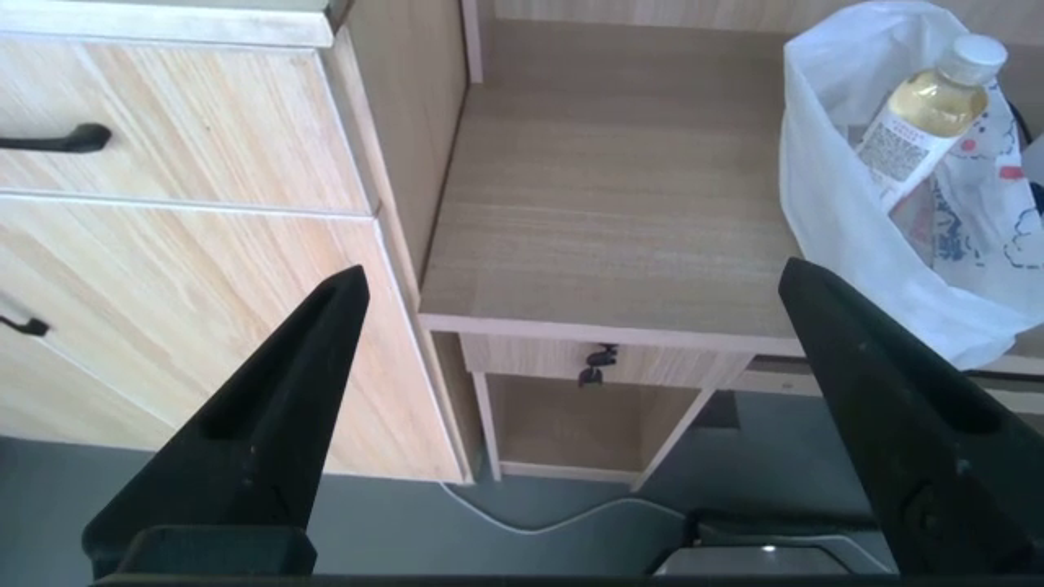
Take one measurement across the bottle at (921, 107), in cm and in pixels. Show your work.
Physical size ≈ 5.8 cm
Endpoints: (898, 88), (958, 139)
Size in the image = sqrt((958 - 898)^2 + (139 - 88)^2) = 79 px
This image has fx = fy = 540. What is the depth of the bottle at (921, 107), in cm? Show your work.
Distance = focal length * physical size / size in the image = 540 * 5.8 / 79 = 39.6 cm
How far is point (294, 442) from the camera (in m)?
0.091
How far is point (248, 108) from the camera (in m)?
0.294
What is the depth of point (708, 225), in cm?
50.3
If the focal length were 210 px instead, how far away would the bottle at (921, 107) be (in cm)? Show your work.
Distance = focal length * physical size / size in the image = 210 * 5.8 / 79 = 15.4 cm
